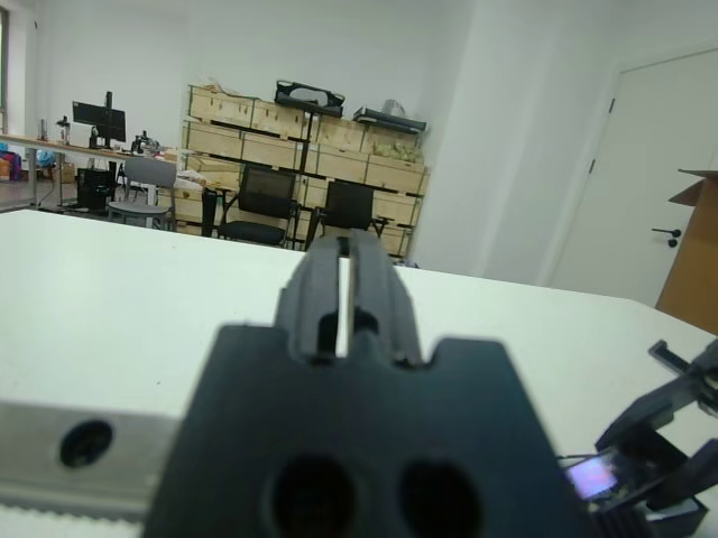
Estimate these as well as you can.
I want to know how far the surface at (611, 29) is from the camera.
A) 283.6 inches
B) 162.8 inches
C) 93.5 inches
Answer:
C
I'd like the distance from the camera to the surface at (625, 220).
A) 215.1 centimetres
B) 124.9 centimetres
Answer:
A
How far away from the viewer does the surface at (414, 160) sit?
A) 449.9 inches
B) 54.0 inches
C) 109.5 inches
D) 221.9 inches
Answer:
C
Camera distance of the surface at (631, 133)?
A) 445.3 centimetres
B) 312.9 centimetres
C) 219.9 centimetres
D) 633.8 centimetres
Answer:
C
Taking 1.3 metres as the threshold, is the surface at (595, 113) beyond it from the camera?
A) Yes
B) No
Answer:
A
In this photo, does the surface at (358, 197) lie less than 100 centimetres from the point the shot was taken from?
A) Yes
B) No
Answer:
B
